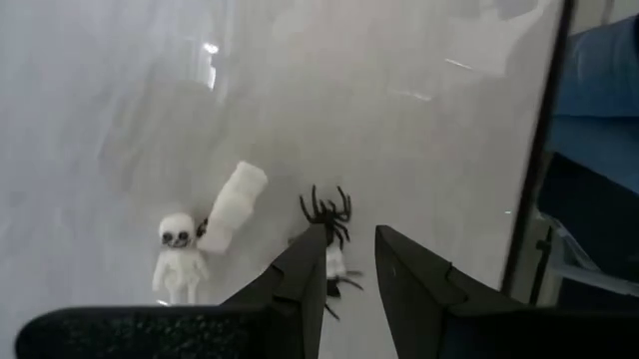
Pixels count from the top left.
the white skeleton at pixel 181,253 alignment move from the gripper's centerline	left 59 mm, then down 6 mm
the white cylinder at pixel 232,203 horizontal side vs hand	left
distance, fingertips to the black spider at pixel 328,211	33 mm
the white cylinder at pixel 232,203 height off gripper centerline, wrist view	up 9 mm
the white cylinder at pixel 232,203 offset from the gripper tips along pointing direction	9 mm
